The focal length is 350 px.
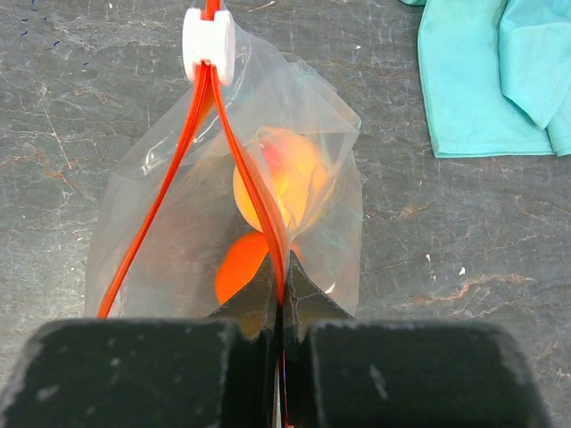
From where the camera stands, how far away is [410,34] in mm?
426

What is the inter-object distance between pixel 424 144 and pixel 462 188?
0.07 m

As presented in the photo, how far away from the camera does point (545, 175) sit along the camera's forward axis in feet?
1.47

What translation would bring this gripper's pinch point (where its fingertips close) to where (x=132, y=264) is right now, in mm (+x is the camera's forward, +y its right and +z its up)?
(173, -140, -29)

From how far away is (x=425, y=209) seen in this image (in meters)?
0.40

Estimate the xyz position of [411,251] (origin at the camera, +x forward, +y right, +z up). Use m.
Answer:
(0.390, 0.142, -0.040)

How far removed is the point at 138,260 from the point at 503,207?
0.42 meters

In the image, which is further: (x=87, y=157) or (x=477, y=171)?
(x=477, y=171)

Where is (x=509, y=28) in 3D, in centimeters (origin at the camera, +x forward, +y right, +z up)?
(43.6, 28.4, 23.7)

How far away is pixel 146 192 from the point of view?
329 millimetres

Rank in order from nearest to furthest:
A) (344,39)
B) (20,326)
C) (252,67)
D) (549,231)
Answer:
(20,326)
(252,67)
(344,39)
(549,231)

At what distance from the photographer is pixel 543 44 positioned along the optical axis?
44.8 cm

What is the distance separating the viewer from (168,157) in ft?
1.11

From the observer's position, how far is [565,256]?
43.9cm

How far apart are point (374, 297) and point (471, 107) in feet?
0.87

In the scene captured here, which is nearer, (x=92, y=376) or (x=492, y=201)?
(x=92, y=376)

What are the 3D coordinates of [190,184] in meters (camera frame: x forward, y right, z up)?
(0.343, -0.093, 0.031)

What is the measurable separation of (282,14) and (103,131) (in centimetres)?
23.1

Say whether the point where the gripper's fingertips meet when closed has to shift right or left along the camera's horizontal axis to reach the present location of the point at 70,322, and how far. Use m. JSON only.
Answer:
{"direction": "left", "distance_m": 0.020}

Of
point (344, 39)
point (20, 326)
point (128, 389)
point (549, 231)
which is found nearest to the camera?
point (128, 389)

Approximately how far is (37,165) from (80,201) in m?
0.05

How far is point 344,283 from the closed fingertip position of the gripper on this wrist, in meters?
0.23

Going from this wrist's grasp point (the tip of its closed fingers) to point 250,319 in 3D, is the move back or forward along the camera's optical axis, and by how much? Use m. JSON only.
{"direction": "back", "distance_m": 0.071}

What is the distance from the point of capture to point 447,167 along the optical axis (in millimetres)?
414

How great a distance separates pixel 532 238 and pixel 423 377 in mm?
498

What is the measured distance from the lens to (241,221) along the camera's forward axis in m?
0.35

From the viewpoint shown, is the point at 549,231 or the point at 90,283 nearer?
the point at 90,283
